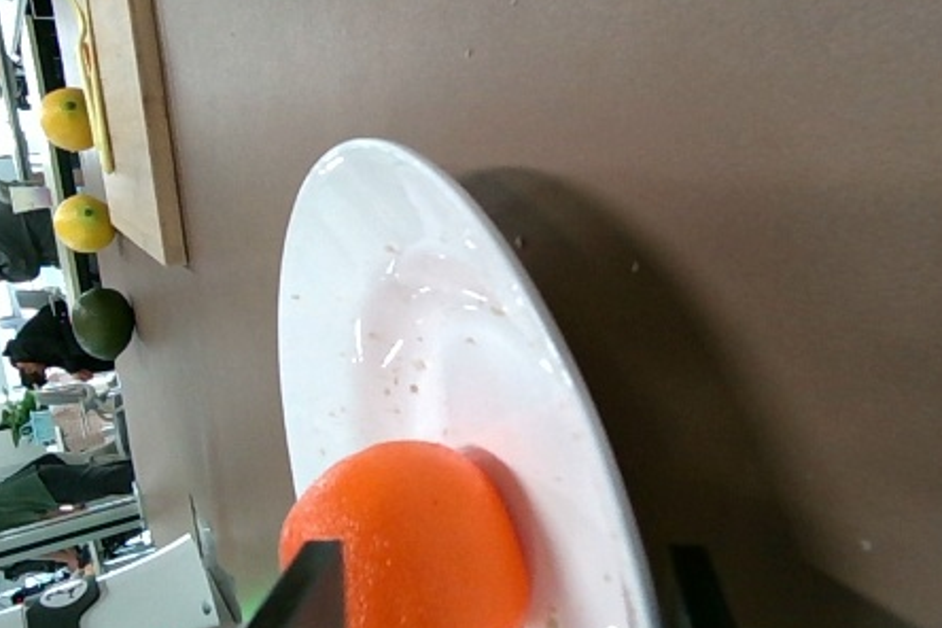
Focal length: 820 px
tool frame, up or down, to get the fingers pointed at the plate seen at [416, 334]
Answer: up
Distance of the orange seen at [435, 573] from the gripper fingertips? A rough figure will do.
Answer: 4cm
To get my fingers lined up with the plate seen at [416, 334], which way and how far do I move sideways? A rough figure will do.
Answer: 3cm left
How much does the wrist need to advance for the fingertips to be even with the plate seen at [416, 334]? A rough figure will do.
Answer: 10cm
